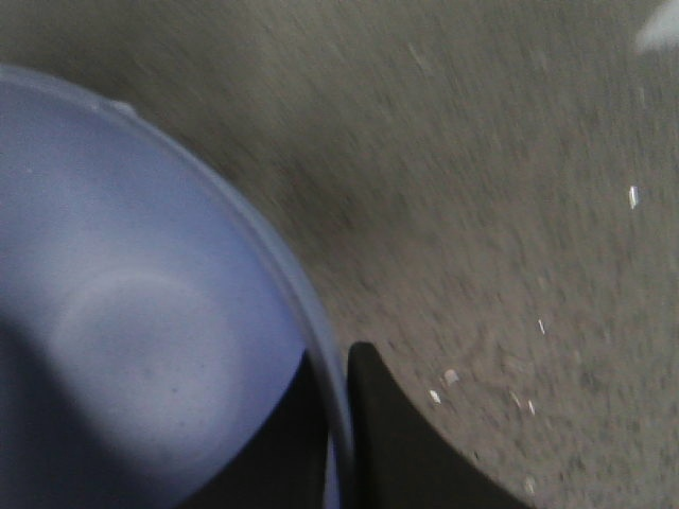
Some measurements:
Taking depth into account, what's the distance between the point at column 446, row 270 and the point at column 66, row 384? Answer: 7 inches
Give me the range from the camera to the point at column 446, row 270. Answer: 10 inches
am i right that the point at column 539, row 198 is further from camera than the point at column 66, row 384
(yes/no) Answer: yes
